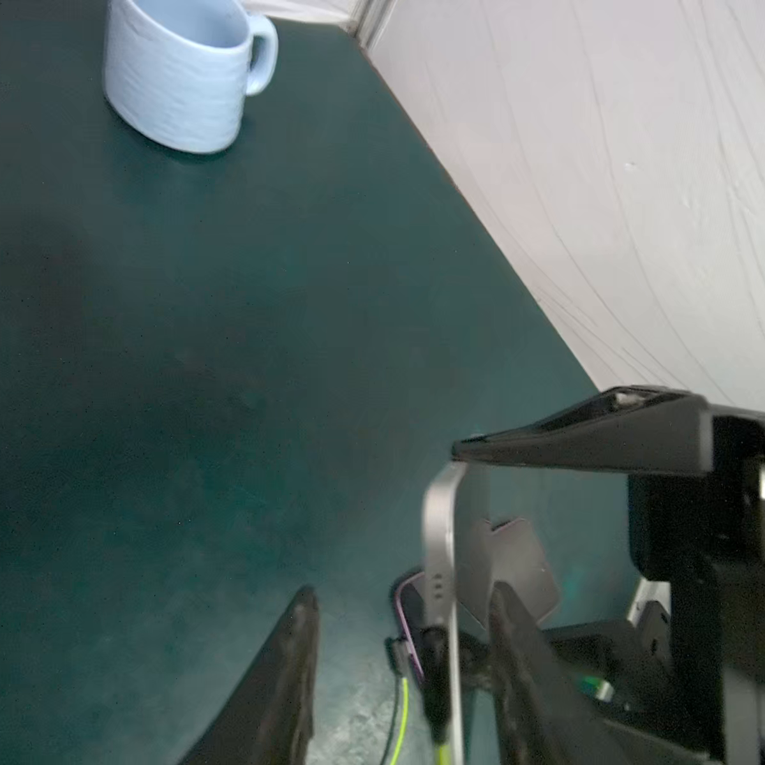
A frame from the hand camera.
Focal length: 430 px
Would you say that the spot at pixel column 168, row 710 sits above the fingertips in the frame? No.
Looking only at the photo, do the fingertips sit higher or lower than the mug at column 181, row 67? Lower.
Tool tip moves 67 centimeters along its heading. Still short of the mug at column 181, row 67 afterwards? No.
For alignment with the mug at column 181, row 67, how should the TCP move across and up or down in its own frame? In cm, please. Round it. left by 16, up by 13
